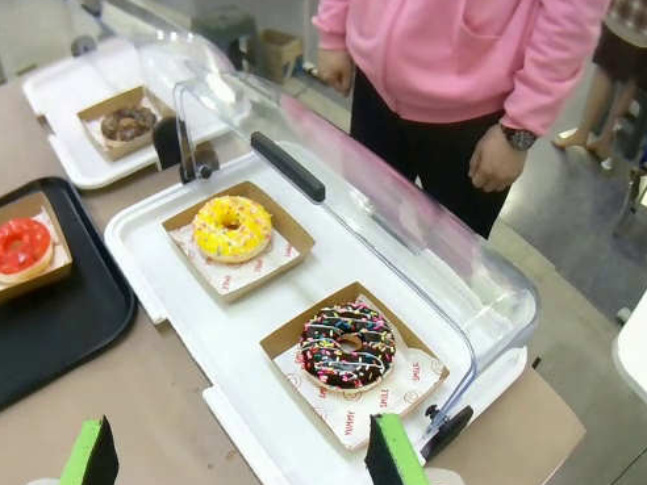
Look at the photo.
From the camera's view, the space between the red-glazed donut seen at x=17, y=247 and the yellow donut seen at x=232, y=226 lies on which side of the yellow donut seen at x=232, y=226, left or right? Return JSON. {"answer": "left"}
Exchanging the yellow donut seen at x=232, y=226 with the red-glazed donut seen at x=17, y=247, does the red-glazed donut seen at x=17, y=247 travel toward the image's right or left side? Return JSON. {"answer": "right"}
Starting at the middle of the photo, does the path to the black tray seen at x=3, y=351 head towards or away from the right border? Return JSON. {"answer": "away from"}
